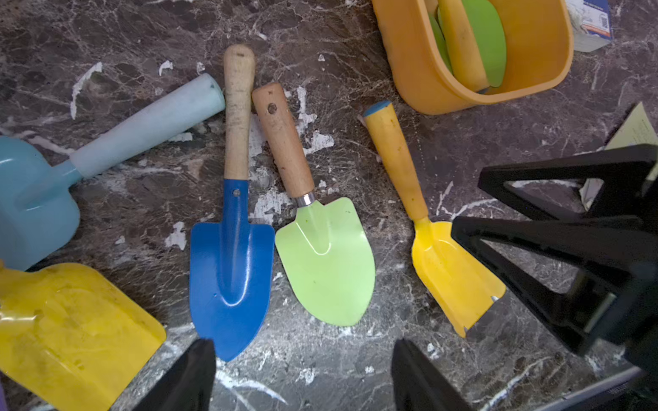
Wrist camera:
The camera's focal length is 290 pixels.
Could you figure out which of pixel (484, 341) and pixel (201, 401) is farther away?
pixel (484, 341)
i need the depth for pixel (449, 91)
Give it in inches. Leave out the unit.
8.9
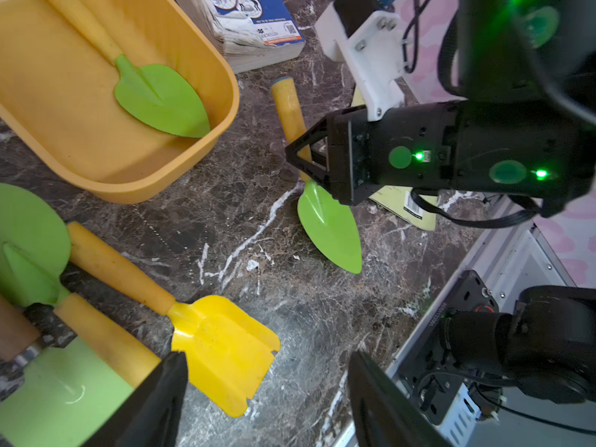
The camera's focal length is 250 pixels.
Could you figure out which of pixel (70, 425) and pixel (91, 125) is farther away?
pixel (91, 125)
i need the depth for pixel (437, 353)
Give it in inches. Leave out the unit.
13.1
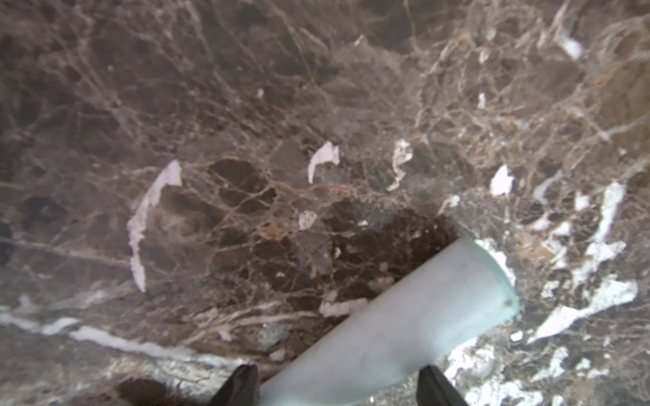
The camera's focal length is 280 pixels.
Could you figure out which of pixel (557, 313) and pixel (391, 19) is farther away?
pixel (557, 313)
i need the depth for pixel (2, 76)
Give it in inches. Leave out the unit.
3.0
